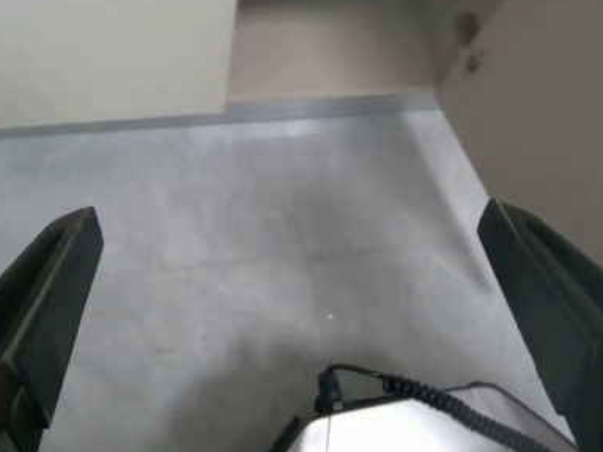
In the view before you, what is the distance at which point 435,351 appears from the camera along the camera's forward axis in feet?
2.967

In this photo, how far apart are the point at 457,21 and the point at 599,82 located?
0.289 metres

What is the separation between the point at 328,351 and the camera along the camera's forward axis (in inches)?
33.86

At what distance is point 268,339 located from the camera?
844 mm

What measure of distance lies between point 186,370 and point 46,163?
1.420 ft

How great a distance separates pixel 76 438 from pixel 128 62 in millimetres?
555

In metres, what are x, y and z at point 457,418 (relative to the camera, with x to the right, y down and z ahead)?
(0.185, 0.231, 0.617)

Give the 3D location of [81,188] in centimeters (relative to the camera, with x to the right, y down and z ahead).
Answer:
(-38.4, -6.5, 85.0)

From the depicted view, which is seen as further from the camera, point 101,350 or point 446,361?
point 446,361

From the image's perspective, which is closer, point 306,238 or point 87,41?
point 87,41

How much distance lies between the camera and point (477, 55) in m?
0.824

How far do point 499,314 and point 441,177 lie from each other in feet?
0.932

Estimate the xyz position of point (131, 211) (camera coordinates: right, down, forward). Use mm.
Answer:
(-297, -23, 859)

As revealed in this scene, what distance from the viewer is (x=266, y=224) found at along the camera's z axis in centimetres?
91.4

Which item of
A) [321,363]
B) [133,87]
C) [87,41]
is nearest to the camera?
[87,41]

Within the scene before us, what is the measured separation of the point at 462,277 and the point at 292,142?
16.03 inches

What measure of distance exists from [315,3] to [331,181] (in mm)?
323

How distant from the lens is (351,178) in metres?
0.988

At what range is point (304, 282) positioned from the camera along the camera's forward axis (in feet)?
2.929

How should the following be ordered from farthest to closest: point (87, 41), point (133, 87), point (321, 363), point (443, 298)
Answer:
point (443, 298)
point (321, 363)
point (133, 87)
point (87, 41)

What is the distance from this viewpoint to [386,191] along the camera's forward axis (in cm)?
99.7

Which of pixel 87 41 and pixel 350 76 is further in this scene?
pixel 350 76

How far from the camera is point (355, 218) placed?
37.82 inches
